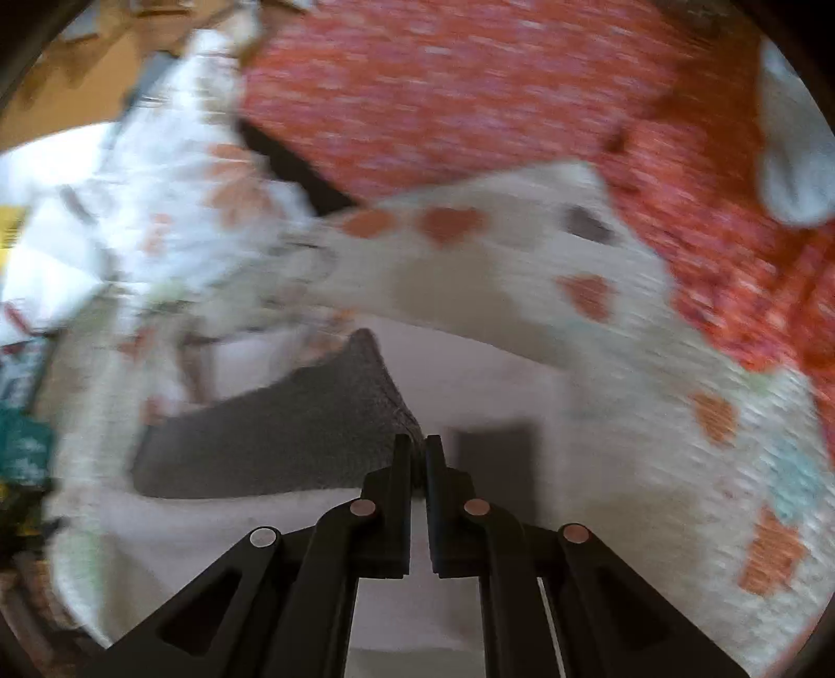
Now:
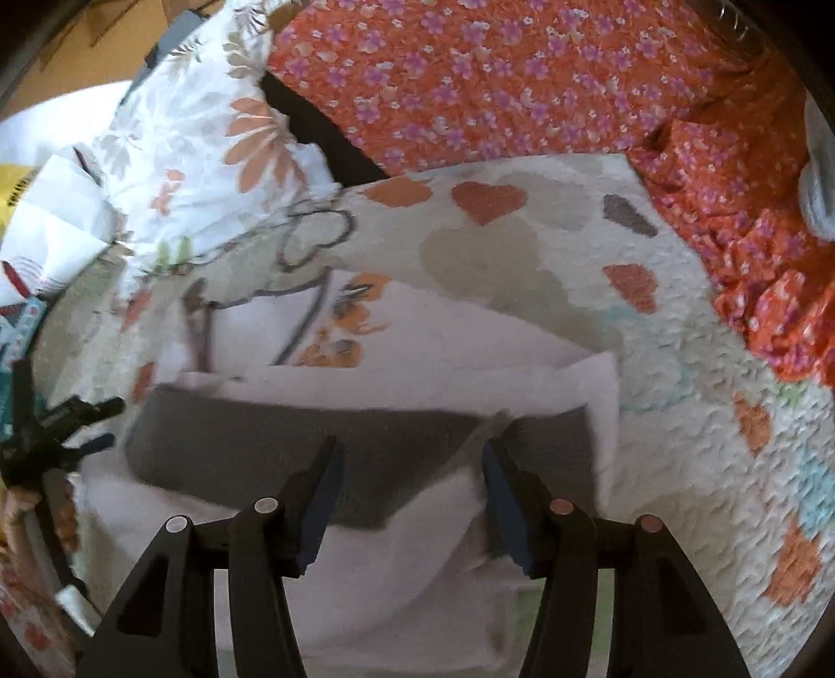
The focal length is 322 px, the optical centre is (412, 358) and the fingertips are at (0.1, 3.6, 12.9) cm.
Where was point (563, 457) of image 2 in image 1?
[511, 466]
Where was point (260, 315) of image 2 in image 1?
[250, 349]
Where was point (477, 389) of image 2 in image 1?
[429, 407]
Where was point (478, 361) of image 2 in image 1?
[438, 382]
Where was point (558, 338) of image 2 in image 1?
[510, 354]
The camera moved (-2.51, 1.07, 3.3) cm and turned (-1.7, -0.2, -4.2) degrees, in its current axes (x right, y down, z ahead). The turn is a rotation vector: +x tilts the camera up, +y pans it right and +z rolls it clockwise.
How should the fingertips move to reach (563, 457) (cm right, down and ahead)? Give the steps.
Match in image 1: (511, 466)
Lens distortion: too large to triangulate
Depth ≈ 16.5 cm
Right of the camera ≈ 8.7 cm
Down from the camera ≈ 5.7 cm
From the fingertips = (right, down, depth) - fingertips = (8.7, 5.7, 16.5) - (0.1, 3.6, 12.9) = (8.6, 2.1, 3.6) cm
Is that point where the fingertips would close? no
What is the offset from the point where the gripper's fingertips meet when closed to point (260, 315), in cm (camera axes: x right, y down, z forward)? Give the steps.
Match in image 1: (250, 349)
Lens distortion: too large to triangulate
Depth ≈ 28.3 cm
Right of the camera ≈ -14.6 cm
Down from the camera ≈ -4.2 cm
From the fingertips = (right, down, depth) - fingertips = (-14.6, -4.2, 28.3) - (0.1, 3.6, 12.9) = (-14.7, -7.8, 15.4) cm
Is that point where the fingertips would close? no
